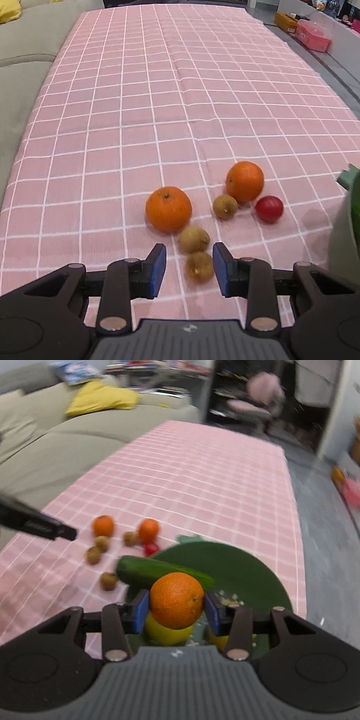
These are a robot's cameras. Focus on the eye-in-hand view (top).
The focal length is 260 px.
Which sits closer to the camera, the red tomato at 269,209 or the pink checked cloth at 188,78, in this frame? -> The red tomato
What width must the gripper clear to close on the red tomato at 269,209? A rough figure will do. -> ~3 cm
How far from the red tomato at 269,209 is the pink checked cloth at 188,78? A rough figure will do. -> ~29 cm
